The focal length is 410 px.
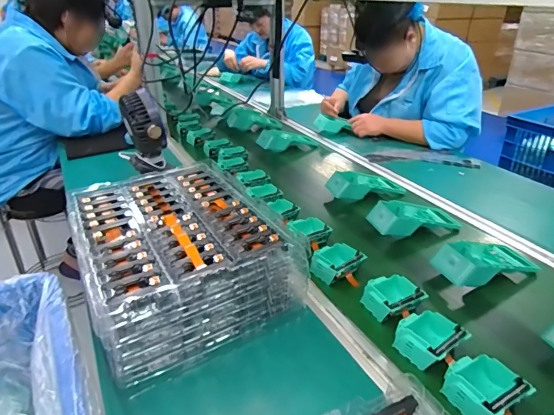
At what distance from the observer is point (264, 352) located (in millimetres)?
574

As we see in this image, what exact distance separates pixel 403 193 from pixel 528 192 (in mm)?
355

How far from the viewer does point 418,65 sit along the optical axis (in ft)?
4.507

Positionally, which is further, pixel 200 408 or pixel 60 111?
pixel 60 111

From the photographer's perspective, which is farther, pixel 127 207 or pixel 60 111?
pixel 60 111

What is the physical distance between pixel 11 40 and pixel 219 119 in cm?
70.9

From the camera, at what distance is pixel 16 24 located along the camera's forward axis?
1371 millimetres

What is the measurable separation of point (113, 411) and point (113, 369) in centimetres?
4.8

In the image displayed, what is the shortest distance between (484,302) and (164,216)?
0.545 meters

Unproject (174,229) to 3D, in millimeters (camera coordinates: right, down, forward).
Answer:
(-150, 32, 613)

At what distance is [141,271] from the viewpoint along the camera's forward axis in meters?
0.533

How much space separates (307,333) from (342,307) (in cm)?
9.2

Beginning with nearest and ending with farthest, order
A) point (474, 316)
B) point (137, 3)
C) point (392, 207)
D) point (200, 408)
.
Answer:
point (200, 408) → point (474, 316) → point (392, 207) → point (137, 3)

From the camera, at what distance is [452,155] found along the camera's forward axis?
129.2cm

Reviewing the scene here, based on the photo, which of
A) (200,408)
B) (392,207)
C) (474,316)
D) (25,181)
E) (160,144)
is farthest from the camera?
(25,181)

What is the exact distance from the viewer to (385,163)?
120.6 centimetres

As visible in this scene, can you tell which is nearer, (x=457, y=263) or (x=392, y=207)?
(x=457, y=263)

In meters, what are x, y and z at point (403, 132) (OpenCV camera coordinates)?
(0.432, -0.254, 1.376)

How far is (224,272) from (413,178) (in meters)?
0.808

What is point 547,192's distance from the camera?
3.444ft

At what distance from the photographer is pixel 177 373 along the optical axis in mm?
543

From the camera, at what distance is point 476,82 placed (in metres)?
1.329

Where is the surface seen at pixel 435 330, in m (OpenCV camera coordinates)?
(0.224, 0.174, 0.572)
